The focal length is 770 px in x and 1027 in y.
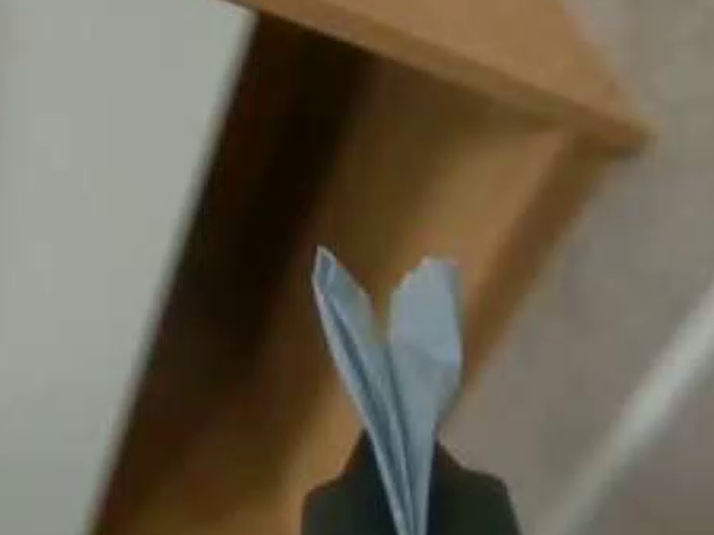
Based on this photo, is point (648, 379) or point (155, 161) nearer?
point (155, 161)

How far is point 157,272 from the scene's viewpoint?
451 mm

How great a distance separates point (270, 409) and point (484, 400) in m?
0.23

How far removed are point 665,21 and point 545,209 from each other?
0.395 feet

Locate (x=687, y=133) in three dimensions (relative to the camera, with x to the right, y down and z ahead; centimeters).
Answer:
(21.5, -6.4, 51.6)

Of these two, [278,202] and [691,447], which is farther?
[278,202]

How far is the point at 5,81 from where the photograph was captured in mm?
347

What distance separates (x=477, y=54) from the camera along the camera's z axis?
17.90 inches

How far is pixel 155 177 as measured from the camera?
41.4cm

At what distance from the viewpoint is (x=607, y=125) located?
0.52 meters

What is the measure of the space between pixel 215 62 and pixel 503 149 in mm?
230

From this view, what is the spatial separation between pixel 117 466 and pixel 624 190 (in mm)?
435

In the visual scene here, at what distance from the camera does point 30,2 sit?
0.34 meters

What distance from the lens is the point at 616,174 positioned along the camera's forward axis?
0.55m

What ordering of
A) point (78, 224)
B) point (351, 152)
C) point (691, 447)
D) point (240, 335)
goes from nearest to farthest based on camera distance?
point (78, 224)
point (691, 447)
point (351, 152)
point (240, 335)

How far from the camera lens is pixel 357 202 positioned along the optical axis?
0.67 meters

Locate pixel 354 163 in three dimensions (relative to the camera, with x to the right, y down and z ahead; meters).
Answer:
(-0.002, -0.066, 0.681)

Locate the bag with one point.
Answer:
(403,366)
